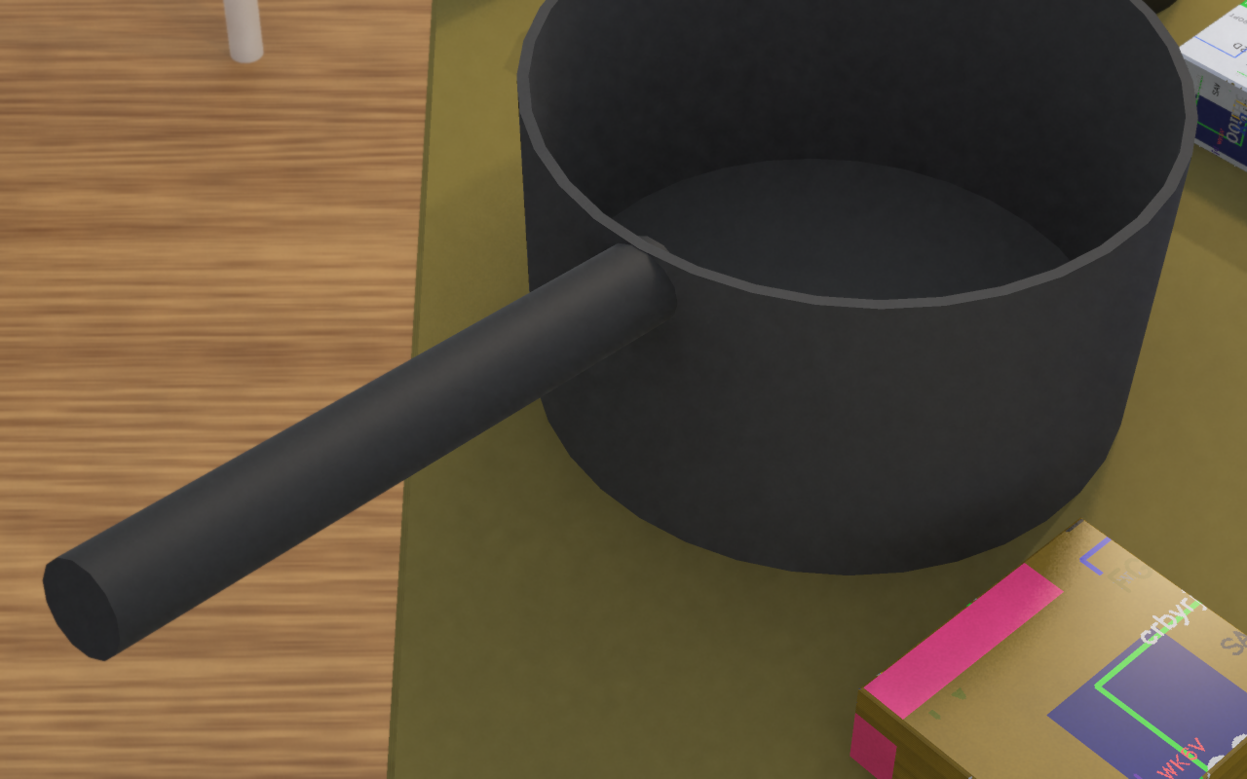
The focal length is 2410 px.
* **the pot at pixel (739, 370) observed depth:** 22 inches
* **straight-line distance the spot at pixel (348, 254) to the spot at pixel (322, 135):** 6 inches
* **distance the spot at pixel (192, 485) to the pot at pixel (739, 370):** 6 inches
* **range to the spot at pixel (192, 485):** 19 inches
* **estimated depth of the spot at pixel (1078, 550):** 23 inches
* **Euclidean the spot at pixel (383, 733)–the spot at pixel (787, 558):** 39 inches
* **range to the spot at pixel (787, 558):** 24 inches
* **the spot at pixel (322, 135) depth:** 78 inches
